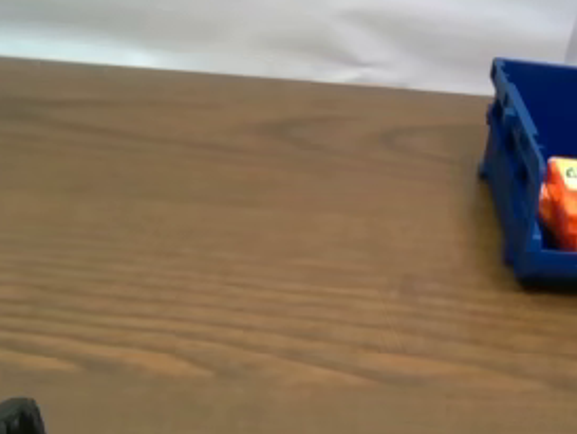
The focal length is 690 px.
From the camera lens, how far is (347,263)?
0.41 metres

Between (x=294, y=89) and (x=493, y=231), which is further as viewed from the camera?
(x=294, y=89)

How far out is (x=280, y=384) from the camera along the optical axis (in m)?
0.33

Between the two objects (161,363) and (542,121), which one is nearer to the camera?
(161,363)

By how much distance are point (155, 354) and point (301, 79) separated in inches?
13.55

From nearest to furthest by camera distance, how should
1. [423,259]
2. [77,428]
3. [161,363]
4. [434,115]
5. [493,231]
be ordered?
1. [77,428]
2. [161,363]
3. [423,259]
4. [493,231]
5. [434,115]

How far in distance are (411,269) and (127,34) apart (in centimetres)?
35.7

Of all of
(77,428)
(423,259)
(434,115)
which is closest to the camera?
(77,428)

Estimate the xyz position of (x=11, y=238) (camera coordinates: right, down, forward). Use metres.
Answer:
(-0.158, 0.012, 0.415)

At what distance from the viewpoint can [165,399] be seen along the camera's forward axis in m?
0.32

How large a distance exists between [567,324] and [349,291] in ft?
0.40

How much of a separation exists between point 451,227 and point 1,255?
0.27m

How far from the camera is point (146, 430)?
30.4cm

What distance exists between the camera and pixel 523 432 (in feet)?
1.00

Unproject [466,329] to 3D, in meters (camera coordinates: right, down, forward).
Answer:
(0.095, 0.060, 0.360)

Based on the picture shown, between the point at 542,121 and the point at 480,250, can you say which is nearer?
the point at 480,250

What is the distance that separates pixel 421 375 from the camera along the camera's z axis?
33.3 cm

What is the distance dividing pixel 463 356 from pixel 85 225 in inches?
9.27

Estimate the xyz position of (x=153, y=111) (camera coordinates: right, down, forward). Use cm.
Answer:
(-10.6, -8.4, 55.8)

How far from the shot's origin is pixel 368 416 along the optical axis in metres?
0.31

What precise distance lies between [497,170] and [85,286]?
0.872 ft

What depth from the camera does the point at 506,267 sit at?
1.330 feet

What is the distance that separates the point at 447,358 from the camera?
0.34 metres
